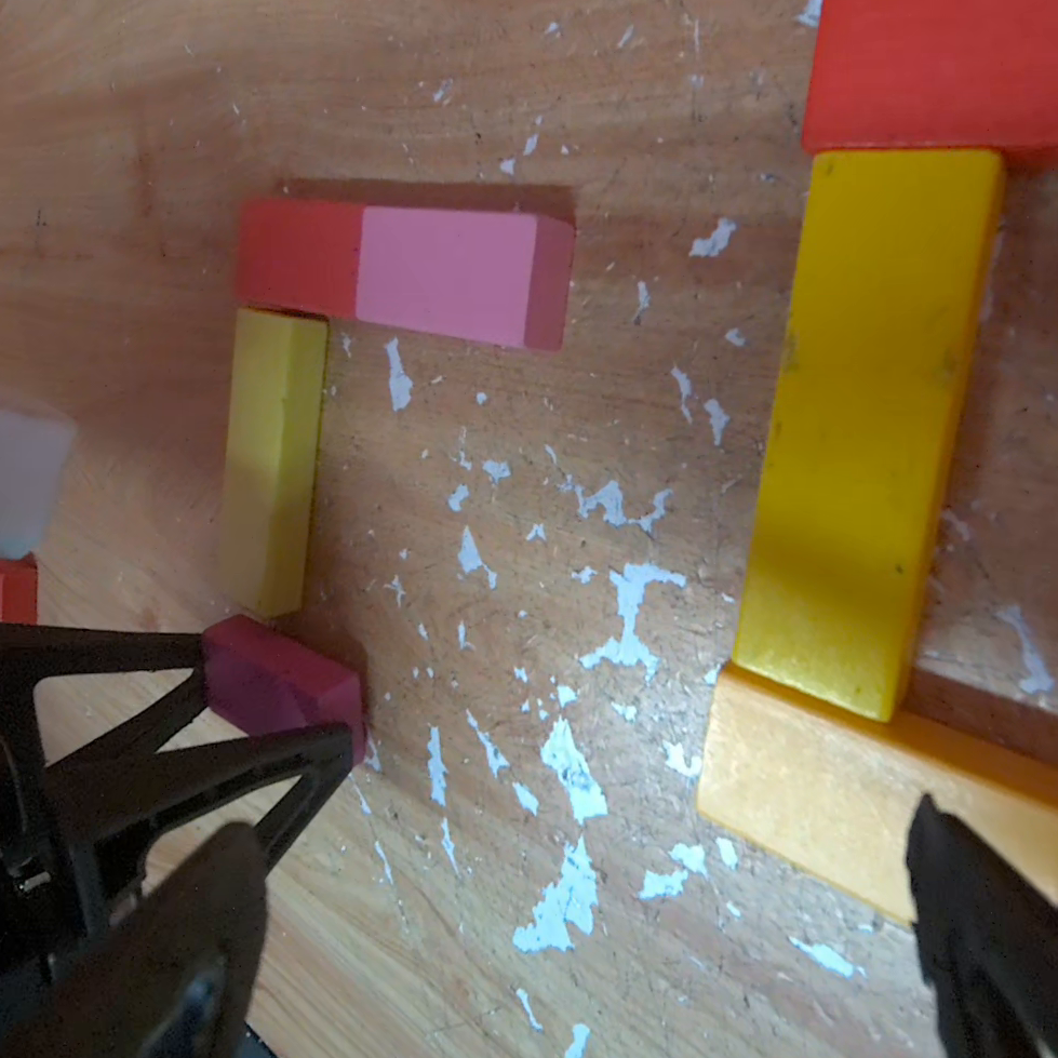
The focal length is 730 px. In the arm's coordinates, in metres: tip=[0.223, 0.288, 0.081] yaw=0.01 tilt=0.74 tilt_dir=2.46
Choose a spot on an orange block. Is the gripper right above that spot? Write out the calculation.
Orange block: pixel (807, 788)
Spot straight below the gripper: (750, 727)
Gap right in the picture ≈ 0.011 m
Gap up in the picture ≈ -0.008 m
Picture right, in the arm's axes = (cos(yaw), sin(yaw)) = (cos(0.01), sin(0.01)) = (1.000, 0.010)
Picture up, in the arm's axes = (-sin(yaw), cos(yaw)) = (-0.010, 1.000)
Move = gap right × picture right + gap up × picture up = 0.011 × (1.000, 0.010) + (-0.008) × (-0.010, 1.000) = (0.011, -0.008) m
Goal = tip + move = (0.223, 0.288) + (0.011, -0.008) = (0.234, 0.280) m
Length of the move = √(0.011² + (-0.008)²) = 0.014 m
Lined up (within 0.02 m)? 0.014 < 0.02, so yes
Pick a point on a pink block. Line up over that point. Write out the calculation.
Pink block: pixel (447, 277)
Spot straight below the gripper: (750, 727)
Gap right in the picture ≈ -0.079 m
Gap up in the picture ≈ 0.087 m
Picture right, in the arm's axes = (cos(yaw), sin(yaw)) = (cos(0.01), sin(0.01)) = (1.000, 0.010)
Picture up, in the arm's axes = (-sin(yaw), cos(yaw)) = (-0.010, 1.000)
Move = gap right × picture right + gap up × picture up = -0.079 × (1.000, 0.010) + 0.087 × (-0.010, 1.000) = (-0.080, 0.086) m
Goal = tip + move = (0.223, 0.288) + (-0.080, 0.086) = (0.143, 0.374) m
Length of the move = √((-0.080)² + 0.086²) = 0.117 m
Lined up to begin with (within 0.02 m)? 0.117 ≥ 0.02, so no
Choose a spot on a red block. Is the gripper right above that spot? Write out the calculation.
Red block: pixel (1032, 34)
Spot straight below the gripper: (750, 727)
Gap right in the picture ≈ 0.044 m
Gap up in the picture ≈ 0.109 m
Picture right, in the arm's axes = (cos(yaw), sin(yaw)) = (cos(0.01), sin(0.01)) = (1.000, 0.010)
Picture up, in the arm's axes = (-sin(yaw), cos(yaw)) = (-0.010, 1.000)
Move = gap right × picture right + gap up × picture up = 0.044 × (1.000, 0.010) + 0.109 × (-0.010, 1.000) = (0.043, 0.109) m
Goal = tip + move = (0.223, 0.288) + (0.043, 0.109) = (0.266, 0.397) m
Length of the move = √(0.043² + 0.109²) = 0.117 m
Lined up (within 0.02 m)? 0.117 ≥ 0.02, so no
